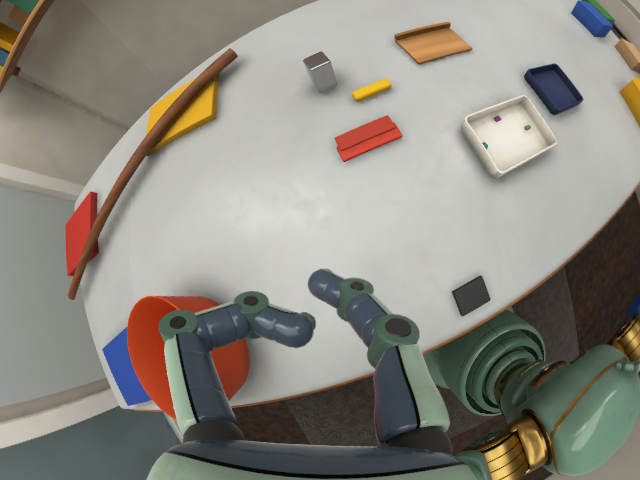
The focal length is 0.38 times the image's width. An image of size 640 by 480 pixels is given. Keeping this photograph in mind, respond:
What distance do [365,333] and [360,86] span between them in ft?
1.341

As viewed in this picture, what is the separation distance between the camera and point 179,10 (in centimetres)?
87.2

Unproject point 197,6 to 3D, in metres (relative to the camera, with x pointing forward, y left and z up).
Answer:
(0.912, 0.811, 1.546)

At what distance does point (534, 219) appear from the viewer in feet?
0.879

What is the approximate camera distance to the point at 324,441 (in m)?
1.015

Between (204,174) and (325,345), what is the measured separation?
36.4 centimetres

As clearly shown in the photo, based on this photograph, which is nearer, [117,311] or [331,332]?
[331,332]

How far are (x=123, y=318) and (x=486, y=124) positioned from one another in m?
0.867

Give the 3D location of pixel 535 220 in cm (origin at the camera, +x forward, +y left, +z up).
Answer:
(26.7, -33.1, 3.0)

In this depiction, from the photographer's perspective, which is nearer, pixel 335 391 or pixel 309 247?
pixel 309 247

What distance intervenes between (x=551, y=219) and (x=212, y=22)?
80.91 inches

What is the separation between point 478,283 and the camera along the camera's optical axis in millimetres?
279

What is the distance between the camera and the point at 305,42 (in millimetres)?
387

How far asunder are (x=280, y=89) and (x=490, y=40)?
466 millimetres

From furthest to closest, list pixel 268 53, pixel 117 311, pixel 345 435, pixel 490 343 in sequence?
pixel 345 435, pixel 490 343, pixel 117 311, pixel 268 53

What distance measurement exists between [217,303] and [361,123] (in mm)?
368

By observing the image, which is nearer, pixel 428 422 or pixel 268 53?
pixel 428 422

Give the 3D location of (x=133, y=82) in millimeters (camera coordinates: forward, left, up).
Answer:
(1184, 1435, 1212)

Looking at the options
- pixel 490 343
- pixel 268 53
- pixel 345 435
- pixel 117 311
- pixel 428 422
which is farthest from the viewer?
pixel 345 435

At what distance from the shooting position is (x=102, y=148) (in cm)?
121.9

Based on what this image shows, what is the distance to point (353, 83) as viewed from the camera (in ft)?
1.159

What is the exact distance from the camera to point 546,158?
26.4 cm

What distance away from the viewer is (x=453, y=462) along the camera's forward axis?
22 millimetres
